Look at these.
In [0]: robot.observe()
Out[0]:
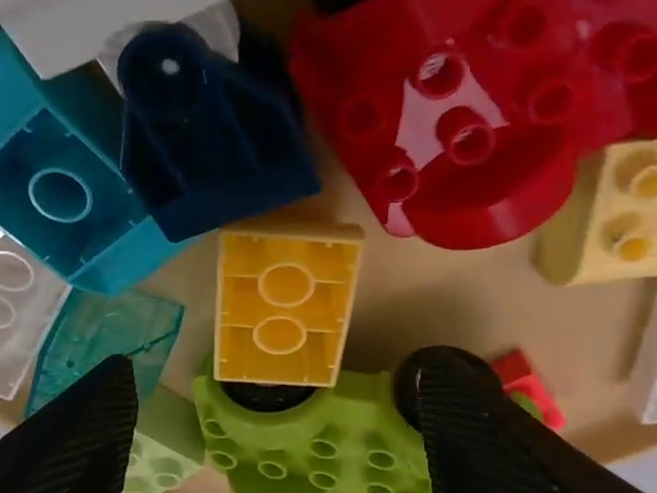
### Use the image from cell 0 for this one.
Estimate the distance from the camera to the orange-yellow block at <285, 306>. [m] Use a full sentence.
The estimated depth of the orange-yellow block at <285, 306> from the camera is 0.121 m.

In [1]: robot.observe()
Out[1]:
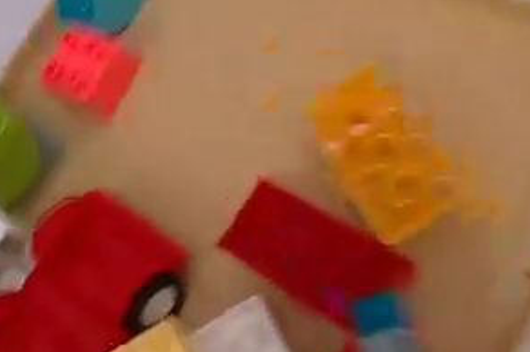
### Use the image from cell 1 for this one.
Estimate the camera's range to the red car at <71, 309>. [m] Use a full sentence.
From the lens, the red car at <71, 309> is about 0.274 m away.

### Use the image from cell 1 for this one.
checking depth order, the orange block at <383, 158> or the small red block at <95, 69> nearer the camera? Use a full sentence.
From the camera's viewpoint, the closer of the orange block at <383, 158> and the small red block at <95, 69> is the orange block.

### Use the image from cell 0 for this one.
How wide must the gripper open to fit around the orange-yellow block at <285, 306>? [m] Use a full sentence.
The breadth of the orange-yellow block at <285, 306> is about 0.033 m.

